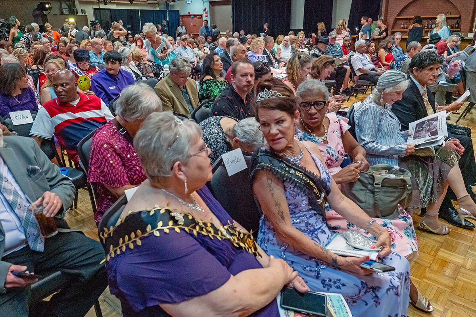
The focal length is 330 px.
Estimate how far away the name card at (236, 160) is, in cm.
182.2
